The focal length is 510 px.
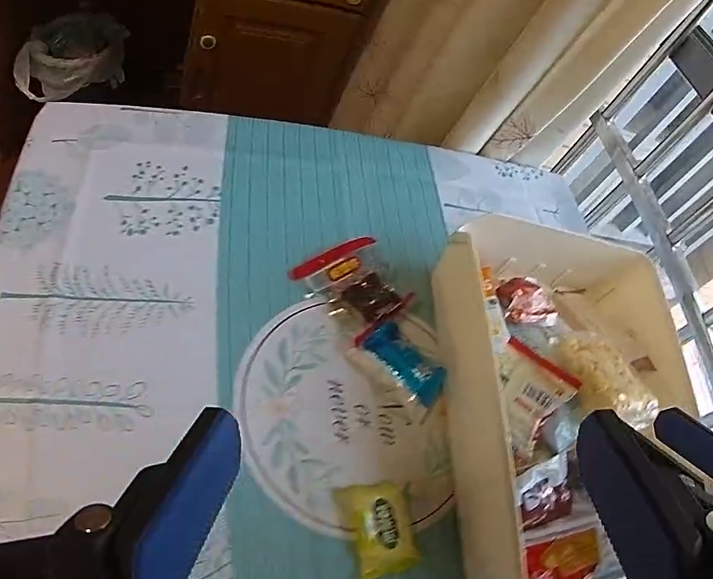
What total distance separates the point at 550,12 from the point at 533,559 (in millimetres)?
503

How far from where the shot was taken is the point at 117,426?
0.33 meters

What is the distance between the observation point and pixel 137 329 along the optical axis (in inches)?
14.53

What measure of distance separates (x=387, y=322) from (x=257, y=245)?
13.1 cm

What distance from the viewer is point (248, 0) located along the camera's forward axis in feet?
2.84

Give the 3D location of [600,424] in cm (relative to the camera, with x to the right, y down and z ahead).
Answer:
(5.3, 3.0, 10.0)

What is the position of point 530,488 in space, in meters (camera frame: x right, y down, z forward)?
(0.130, 0.153, 0.352)

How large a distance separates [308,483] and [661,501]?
314mm

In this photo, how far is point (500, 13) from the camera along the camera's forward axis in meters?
0.49

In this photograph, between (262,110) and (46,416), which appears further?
(262,110)

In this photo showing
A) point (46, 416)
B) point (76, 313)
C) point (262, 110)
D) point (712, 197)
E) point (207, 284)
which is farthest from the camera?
point (262, 110)

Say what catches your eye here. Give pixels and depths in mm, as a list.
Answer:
- yellow-green packet [383, 529]: 339 mm
- blue packet [411, 372]: 403 mm

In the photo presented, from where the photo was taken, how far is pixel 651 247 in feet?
2.00

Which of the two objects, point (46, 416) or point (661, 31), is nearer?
point (46, 416)

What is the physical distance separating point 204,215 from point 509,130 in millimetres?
375

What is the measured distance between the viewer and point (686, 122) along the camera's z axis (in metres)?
0.54

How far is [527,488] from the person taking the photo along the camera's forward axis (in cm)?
35.1

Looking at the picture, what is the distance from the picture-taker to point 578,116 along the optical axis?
21.56 inches
